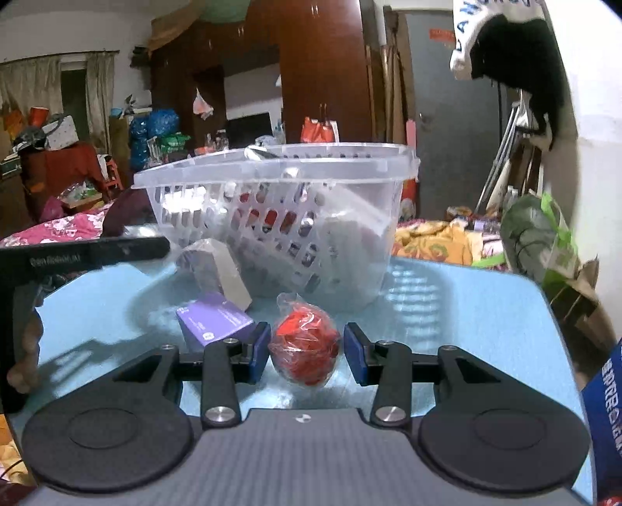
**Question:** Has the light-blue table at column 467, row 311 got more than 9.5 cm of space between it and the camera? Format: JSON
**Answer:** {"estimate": true}

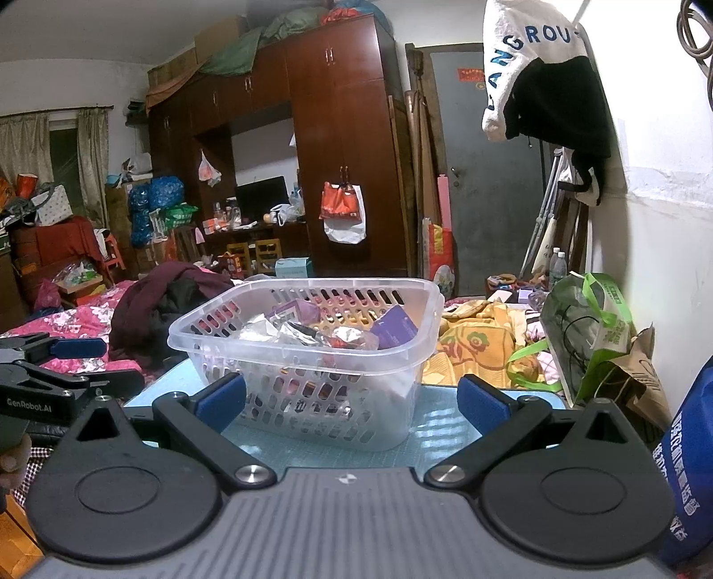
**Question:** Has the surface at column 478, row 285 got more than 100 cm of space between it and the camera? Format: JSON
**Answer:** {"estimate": true}

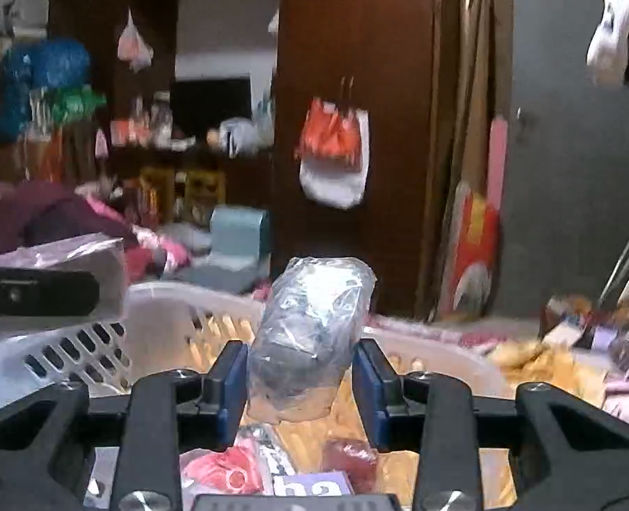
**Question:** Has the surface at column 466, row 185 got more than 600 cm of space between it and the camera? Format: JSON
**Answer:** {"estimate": false}

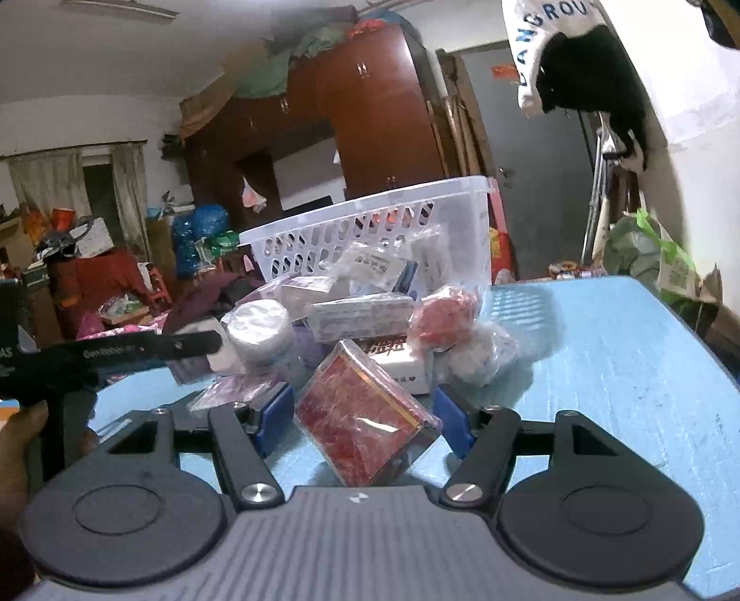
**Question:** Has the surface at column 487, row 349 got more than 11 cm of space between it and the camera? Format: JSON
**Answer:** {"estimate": true}

